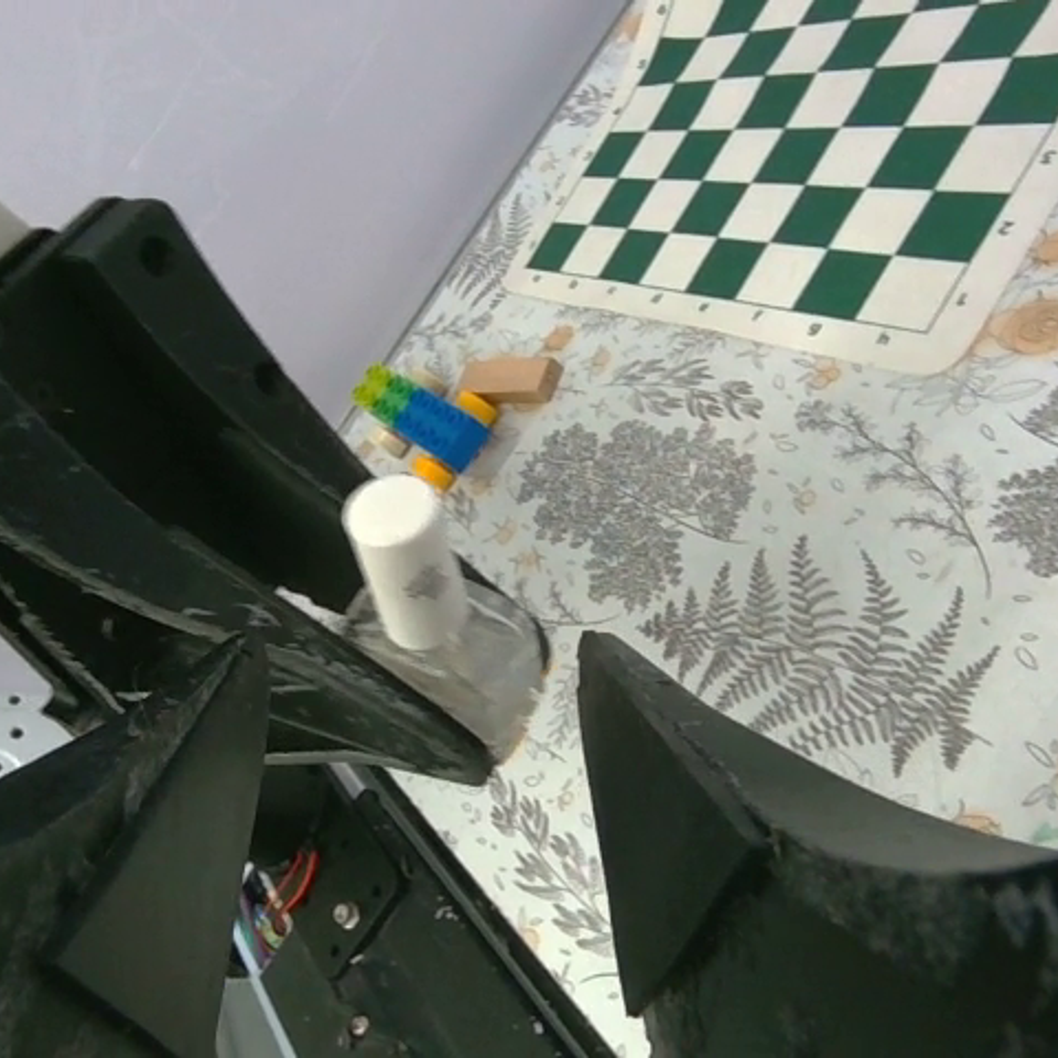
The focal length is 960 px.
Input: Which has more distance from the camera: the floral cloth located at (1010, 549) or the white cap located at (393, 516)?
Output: the floral cloth
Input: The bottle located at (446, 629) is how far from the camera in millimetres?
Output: about 170 mm
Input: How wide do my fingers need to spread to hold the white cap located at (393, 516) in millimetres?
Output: about 15 mm
